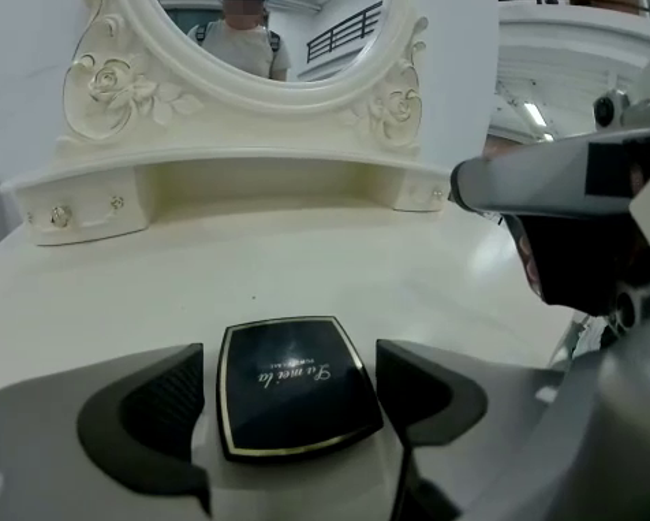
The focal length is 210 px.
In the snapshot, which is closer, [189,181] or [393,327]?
[393,327]

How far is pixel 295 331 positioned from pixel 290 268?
0.086m

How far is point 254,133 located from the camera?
28.0 cm

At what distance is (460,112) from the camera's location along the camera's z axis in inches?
19.12

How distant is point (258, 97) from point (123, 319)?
1.049 ft

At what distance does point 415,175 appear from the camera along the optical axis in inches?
13.13

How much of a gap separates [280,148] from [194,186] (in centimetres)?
16.0

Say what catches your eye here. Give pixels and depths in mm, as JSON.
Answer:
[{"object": "black compact", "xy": [291, 378], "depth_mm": 85}]

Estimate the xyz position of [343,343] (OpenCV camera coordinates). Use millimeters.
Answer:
(11, 46, 112)

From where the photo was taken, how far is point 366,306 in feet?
0.533

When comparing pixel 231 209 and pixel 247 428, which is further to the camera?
pixel 231 209

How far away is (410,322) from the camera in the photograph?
157 mm

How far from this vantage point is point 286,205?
12.00 inches

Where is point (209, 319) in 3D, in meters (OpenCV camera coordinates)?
(-0.076, 0.041, 0.123)

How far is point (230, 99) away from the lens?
0.738 feet

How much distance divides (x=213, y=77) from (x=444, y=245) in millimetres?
404

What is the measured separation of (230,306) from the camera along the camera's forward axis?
13.5 cm

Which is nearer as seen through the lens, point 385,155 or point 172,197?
point 172,197
